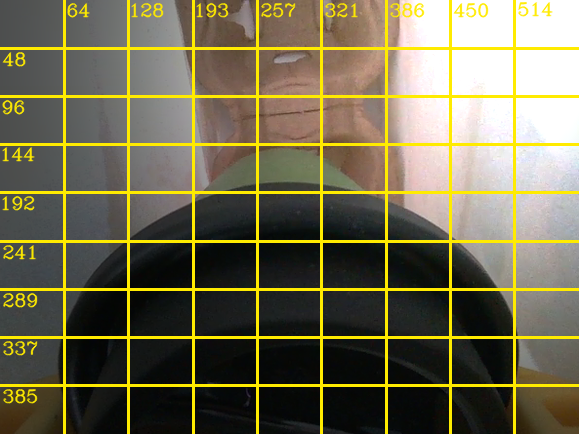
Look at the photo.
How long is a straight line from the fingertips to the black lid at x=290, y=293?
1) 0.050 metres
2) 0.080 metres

1

